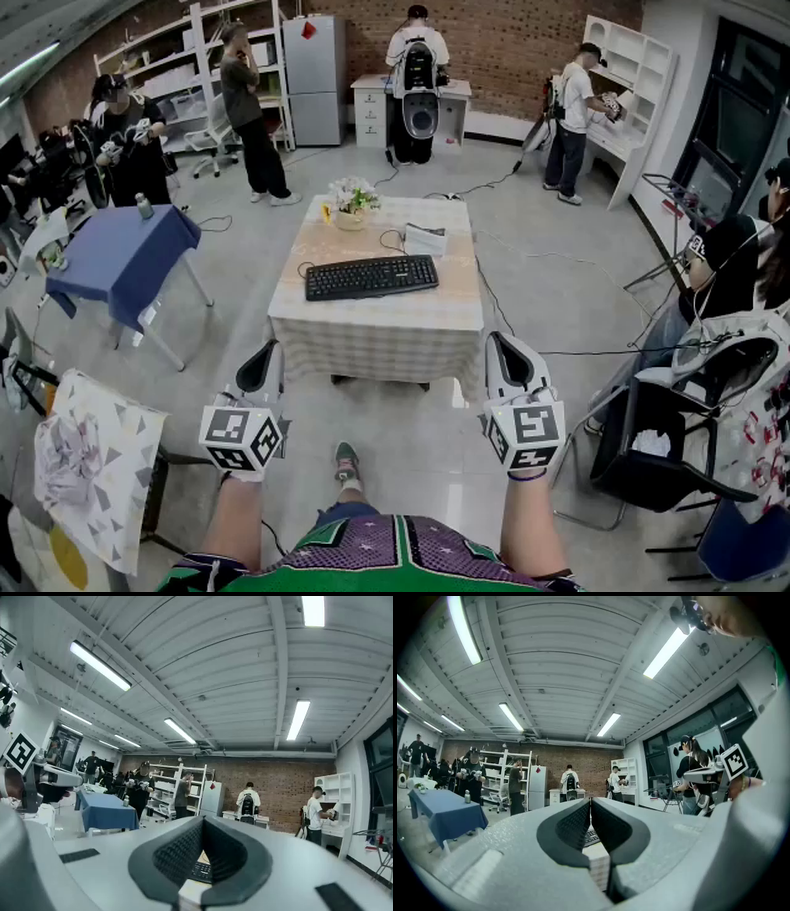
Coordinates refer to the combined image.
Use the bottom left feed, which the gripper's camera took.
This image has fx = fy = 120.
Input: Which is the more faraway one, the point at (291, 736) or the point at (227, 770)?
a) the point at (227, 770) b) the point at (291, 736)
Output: a)
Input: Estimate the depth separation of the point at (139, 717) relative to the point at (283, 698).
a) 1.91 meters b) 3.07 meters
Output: a)
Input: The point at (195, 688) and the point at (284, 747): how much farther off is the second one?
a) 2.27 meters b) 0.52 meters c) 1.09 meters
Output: c)
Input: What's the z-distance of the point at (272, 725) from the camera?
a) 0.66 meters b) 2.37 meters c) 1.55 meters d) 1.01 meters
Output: b)
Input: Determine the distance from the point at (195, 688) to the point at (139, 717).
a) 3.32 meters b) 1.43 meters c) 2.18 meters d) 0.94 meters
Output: c)
